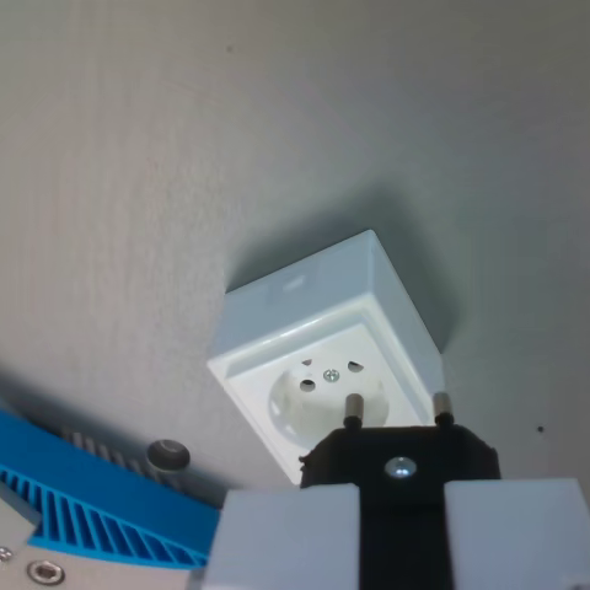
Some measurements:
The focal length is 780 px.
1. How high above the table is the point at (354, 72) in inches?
It's 0 inches up.
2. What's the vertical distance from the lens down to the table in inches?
The camera is at 10 inches.
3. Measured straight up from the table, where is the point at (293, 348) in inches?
It's 2 inches up.
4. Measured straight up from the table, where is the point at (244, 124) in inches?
It's 0 inches up.
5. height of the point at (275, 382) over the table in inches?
It's 2 inches up.
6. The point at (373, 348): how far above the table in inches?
Its height is 2 inches.
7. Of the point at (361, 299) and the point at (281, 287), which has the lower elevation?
The point at (281, 287) is lower.
